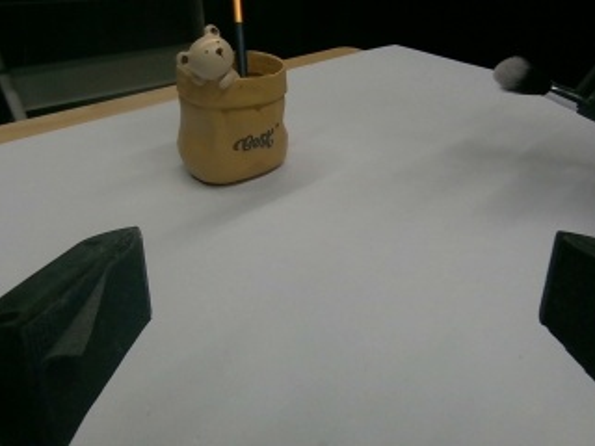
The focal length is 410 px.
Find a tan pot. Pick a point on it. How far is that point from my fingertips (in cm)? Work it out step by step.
Where the fingertips would meet: at (338, 250), depth ≈ 11.4 cm
Tan pot: at (233, 138), depth ≈ 28.0 cm
Forward = object depth - fingertip depth = 28.0 - 11.4 = 16.6 cm
Right of the fingertips ≈ -5.8 cm
Down from the fingertips ≈ -6.6 cm
Distance = √(forward² + right² + down²) = √(16.6² + (-5.8)² + (-6.6)²) = 18.8 cm
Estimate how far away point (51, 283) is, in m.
0.065
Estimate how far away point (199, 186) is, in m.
0.302
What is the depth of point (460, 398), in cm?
17.3
